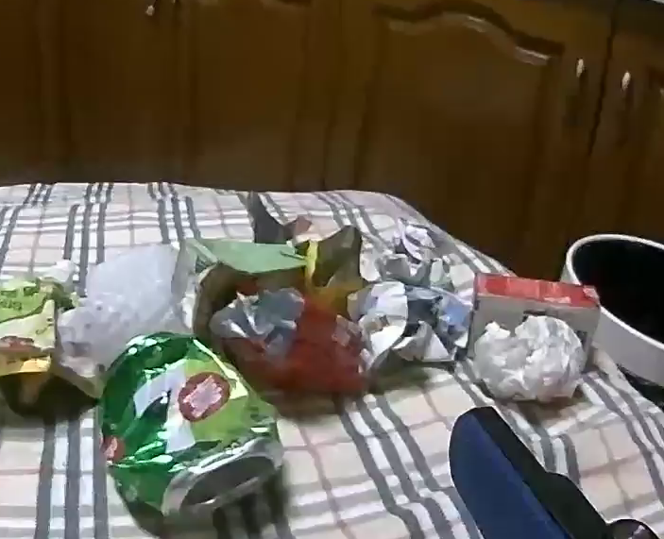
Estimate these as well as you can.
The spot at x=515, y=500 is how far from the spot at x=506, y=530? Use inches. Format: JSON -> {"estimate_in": 0.3}
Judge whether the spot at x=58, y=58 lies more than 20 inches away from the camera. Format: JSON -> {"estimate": true}
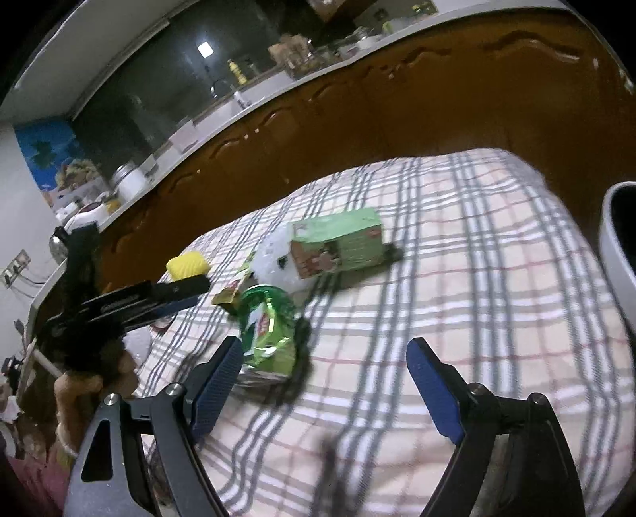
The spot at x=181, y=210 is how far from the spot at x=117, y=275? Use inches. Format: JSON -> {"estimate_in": 26.5}
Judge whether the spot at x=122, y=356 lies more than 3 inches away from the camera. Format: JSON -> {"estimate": true}
